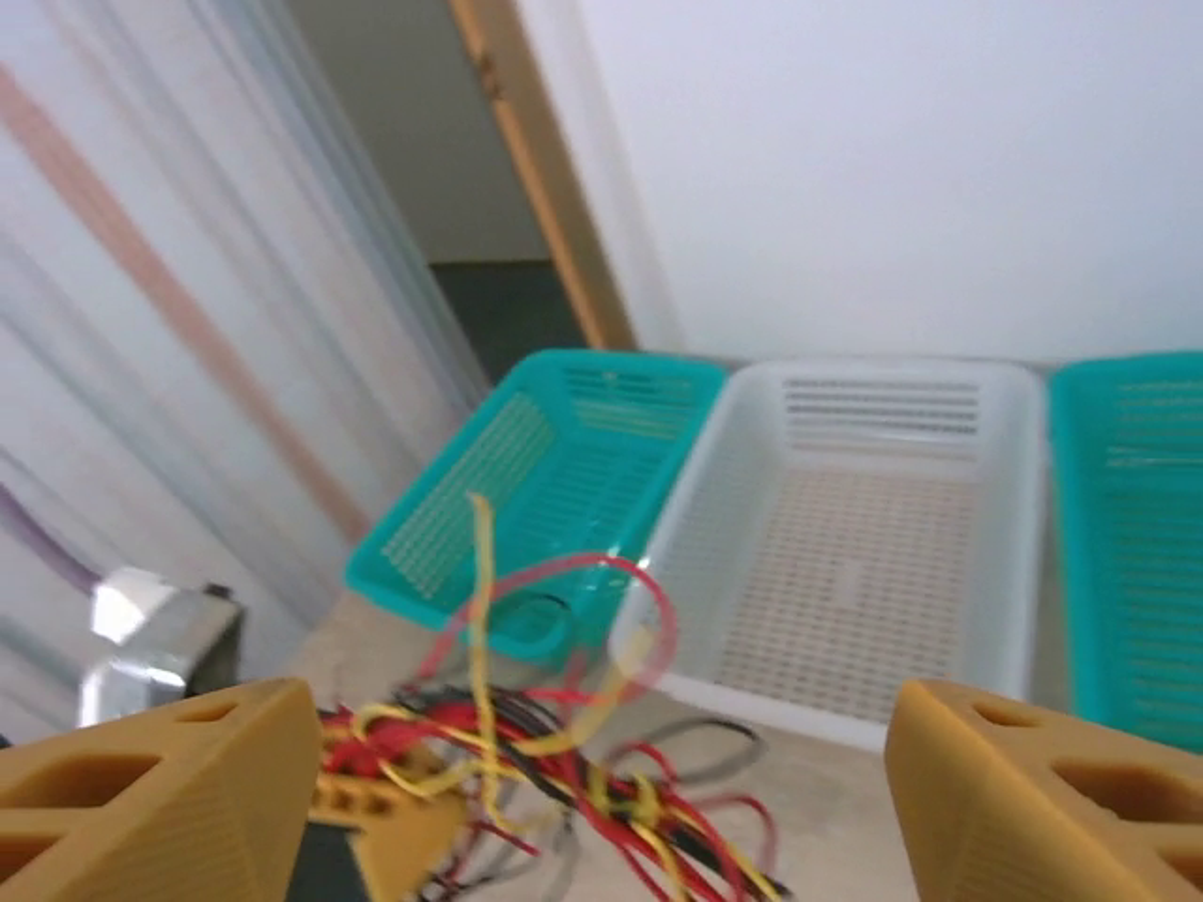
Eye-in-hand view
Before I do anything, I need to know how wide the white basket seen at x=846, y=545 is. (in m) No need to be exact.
I'd estimate 0.27m.
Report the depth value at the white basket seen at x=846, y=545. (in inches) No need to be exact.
That's 25in.
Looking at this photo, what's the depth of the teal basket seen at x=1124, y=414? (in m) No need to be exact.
That's 0.59m.
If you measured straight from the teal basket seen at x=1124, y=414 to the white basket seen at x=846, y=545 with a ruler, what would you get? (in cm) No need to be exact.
roughly 24cm
